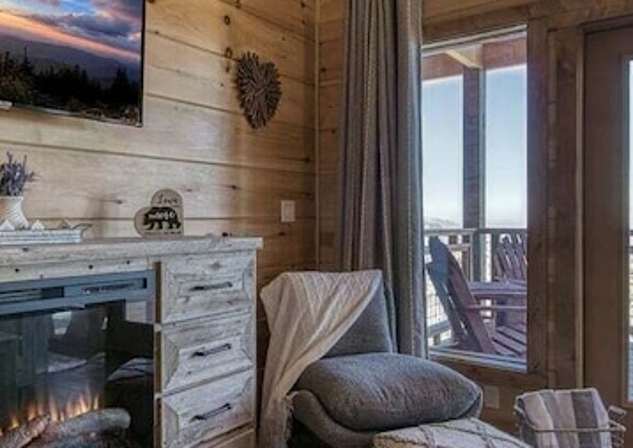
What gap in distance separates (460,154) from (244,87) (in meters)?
1.26

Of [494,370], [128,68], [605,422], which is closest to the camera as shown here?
[128,68]

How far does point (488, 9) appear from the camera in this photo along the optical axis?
305cm

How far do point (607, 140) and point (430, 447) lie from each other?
1.80 m

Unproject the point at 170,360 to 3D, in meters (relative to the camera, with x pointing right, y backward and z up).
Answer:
(-0.50, -1.86, -0.47)

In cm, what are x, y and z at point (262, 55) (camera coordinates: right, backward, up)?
(-31, -306, 93)

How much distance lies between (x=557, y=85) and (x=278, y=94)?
54.4 inches

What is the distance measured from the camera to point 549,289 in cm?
293

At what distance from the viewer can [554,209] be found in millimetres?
2919

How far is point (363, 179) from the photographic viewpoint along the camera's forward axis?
10.0ft

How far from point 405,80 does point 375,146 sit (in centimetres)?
36

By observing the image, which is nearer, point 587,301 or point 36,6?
point 36,6

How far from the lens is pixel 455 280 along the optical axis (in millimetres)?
3269

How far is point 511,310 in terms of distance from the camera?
10.2 ft

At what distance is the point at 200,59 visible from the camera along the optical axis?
8.61ft

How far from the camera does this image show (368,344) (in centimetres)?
259

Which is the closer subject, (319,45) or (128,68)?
(128,68)

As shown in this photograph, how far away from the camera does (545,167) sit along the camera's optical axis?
2.93 metres

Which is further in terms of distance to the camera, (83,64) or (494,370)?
(494,370)

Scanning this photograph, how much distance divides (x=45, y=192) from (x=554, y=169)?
2.34 m

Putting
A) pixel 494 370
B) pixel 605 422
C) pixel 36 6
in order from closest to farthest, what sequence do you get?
pixel 36 6 < pixel 605 422 < pixel 494 370

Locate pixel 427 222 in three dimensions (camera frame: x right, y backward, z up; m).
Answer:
(0.60, -3.31, 0.01)

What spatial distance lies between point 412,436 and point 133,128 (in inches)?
62.3
